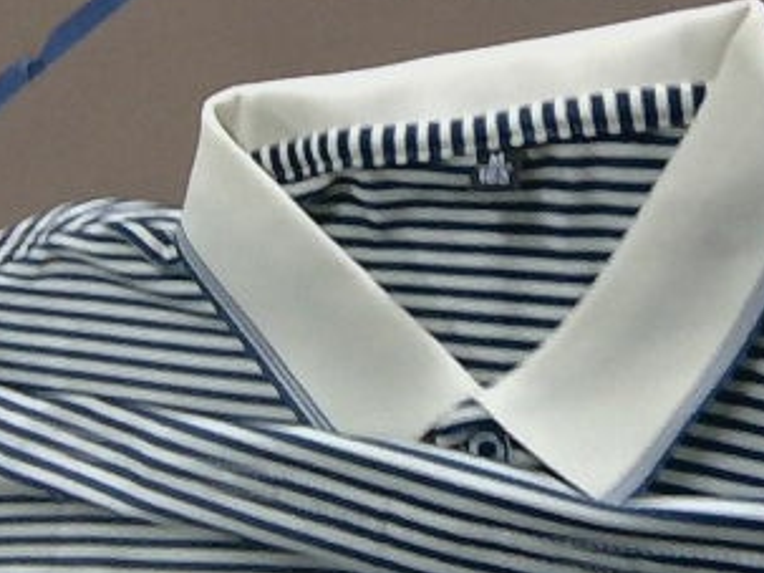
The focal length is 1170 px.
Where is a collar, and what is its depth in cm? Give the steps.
Pixel: (611, 387)
Edge pixels: (489, 48), (563, 479)
Span in the image = √((563 - 489)² + (479 - 48)²) = 437 px
Physical span ≈ 11.8 cm
Distance from the camera = focal length · physical span / span in the image = 1170 · 11.8 / 437 = 31.6 cm
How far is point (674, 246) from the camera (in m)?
0.296
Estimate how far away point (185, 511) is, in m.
0.335
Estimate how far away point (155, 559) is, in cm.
34.2
